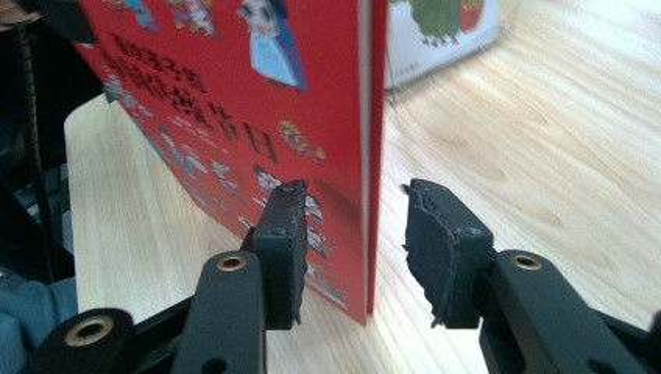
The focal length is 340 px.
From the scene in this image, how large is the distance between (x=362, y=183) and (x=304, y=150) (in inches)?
1.00

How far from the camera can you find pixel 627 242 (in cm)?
21.6

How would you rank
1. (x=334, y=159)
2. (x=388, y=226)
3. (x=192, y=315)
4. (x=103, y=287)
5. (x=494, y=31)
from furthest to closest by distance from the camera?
(x=494, y=31), (x=103, y=287), (x=388, y=226), (x=334, y=159), (x=192, y=315)

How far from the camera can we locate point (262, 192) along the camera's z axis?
0.182 m

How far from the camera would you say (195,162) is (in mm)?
219

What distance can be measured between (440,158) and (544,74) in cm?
13.0

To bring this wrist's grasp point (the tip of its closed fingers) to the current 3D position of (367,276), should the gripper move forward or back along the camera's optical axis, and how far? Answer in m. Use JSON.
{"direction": "forward", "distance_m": 0.060}

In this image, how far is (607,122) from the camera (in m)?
0.264

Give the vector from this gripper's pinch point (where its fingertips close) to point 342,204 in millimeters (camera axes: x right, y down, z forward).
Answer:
(-4, 1, 19)

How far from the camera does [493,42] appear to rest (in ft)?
1.101

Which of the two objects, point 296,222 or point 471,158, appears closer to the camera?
point 296,222

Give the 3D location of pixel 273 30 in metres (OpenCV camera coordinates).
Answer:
(-0.015, -0.042, 0.092)

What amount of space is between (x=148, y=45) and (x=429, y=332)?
0.721ft

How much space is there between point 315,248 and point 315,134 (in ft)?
0.286

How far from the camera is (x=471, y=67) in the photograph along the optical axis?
328 millimetres

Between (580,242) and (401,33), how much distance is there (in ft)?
0.708

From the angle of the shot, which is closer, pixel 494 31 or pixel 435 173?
pixel 435 173

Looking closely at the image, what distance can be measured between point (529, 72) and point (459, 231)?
0.999ft

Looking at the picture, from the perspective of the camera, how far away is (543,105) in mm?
287

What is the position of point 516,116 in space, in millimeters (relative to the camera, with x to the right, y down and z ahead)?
(159, -60, 287)

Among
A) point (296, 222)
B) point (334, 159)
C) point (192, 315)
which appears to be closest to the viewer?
point (192, 315)

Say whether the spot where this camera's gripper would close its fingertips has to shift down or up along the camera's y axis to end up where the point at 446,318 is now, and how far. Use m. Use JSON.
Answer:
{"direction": "down", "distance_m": 0.025}

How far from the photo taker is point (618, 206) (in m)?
0.229

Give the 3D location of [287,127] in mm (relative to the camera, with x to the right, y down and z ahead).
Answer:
(-15, -21, 121)

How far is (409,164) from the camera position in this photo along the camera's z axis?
0.941 feet

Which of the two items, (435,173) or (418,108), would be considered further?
(418,108)

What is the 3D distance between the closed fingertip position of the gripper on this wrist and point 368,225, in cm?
2.6
